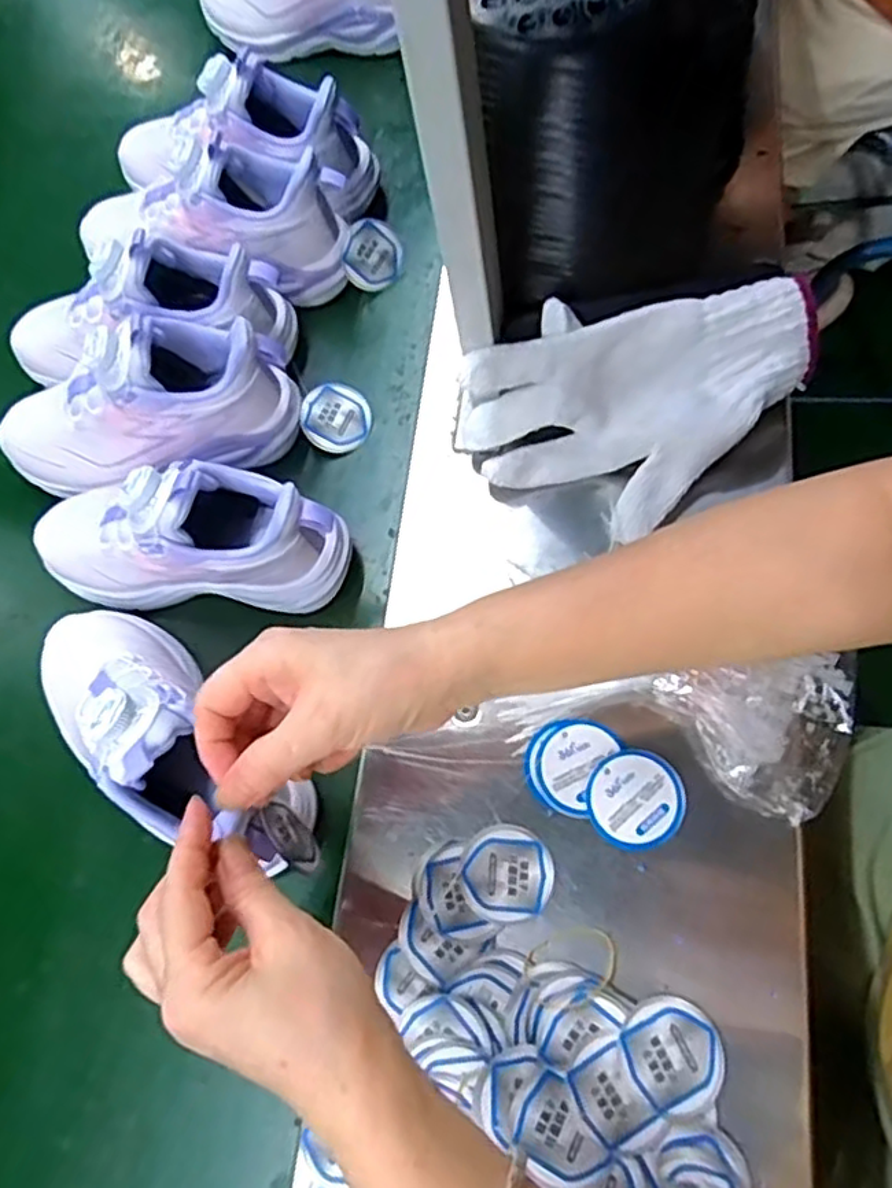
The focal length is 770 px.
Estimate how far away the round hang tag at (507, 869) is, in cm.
40.4
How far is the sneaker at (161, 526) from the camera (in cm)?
47.5
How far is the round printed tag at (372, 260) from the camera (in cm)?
58.7
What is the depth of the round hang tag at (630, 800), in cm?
40.9
